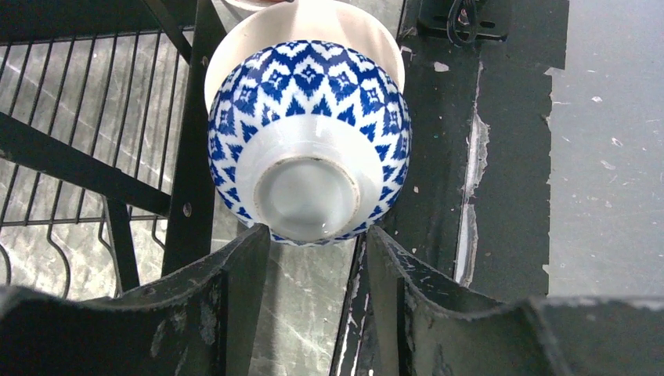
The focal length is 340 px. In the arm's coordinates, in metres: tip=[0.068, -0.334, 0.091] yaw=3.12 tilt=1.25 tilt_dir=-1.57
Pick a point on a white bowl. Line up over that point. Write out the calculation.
White bowl: pixel (316, 19)
Spot straight below the gripper: (318, 233)
Error right in the image ≈ -0.007 m
Error up in the image ≈ 0.140 m
Image right, in the arm's axes = (cos(yaw), sin(yaw)) = (cos(3.12), sin(3.12)) = (-1.000, 0.022)
Image up, in the arm's axes = (-sin(yaw), cos(yaw)) = (-0.022, -1.000)
Move = error right × image right + error up × image up = -0.007 × (-1.000, 0.022) + 0.140 × (-0.022, -1.000) = (0.004, -0.140) m
New position = tip + move = (0.068, -0.334) + (0.004, -0.140) = (0.072, -0.474) m
Length of the move = √(0.004² + (-0.140)²) = 0.140 m
Lined up to begin with (within 0.02 m)? 0.140 ≥ 0.02, so no
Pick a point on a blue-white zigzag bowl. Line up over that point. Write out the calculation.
Blue-white zigzag bowl: pixel (310, 128)
Spot straight below the gripper: (318, 233)
Error right in the image ≈ -0.002 m
Error up in the image ≈ 0.037 m
Image right, in the arm's axes = (cos(yaw), sin(yaw)) = (cos(3.12), sin(3.12)) = (-1.000, 0.022)
Image up, in the arm's axes = (-sin(yaw), cos(yaw)) = (-0.022, -1.000)
Move = error right × image right + error up × image up = -0.002 × (-1.000, 0.022) + 0.037 × (-0.022, -1.000) = (0.001, -0.037) m
New position = tip + move = (0.068, -0.334) + (0.001, -0.037) = (0.069, -0.371) m
Length of the move = √(0.001² + (-0.037)²) = 0.037 m
Lined up to begin with (within 0.02 m)? 0.037 ≥ 0.02, so no
